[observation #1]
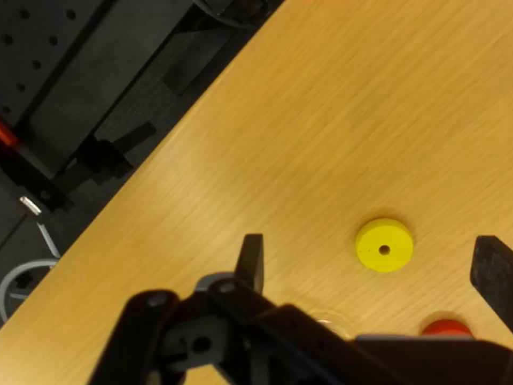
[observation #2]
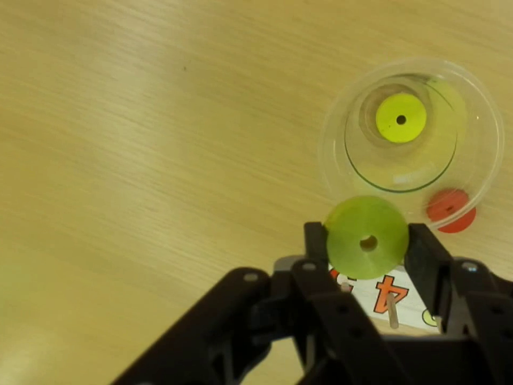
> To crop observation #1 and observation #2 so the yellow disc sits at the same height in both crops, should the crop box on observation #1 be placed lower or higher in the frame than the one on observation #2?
lower
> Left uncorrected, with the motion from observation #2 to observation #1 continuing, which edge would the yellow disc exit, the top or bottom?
bottom
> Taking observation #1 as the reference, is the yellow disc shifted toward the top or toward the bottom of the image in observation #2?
toward the top
